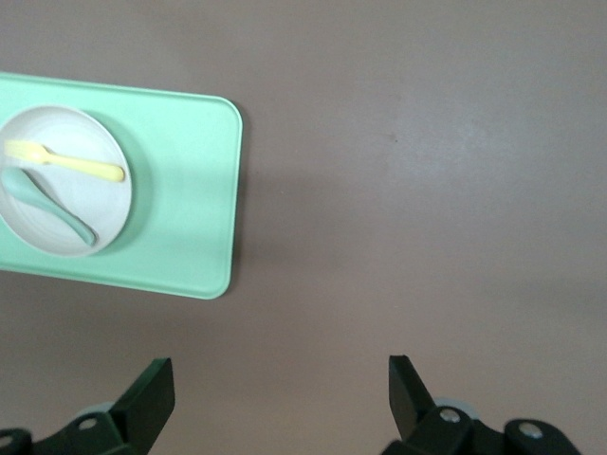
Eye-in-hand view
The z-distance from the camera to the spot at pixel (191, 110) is 47 centimeters.
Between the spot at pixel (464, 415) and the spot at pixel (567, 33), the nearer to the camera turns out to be the spot at pixel (464, 415).
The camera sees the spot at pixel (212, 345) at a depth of 52 centimeters.
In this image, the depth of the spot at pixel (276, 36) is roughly 44 centimeters.
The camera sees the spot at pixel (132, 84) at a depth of 47 centimeters.
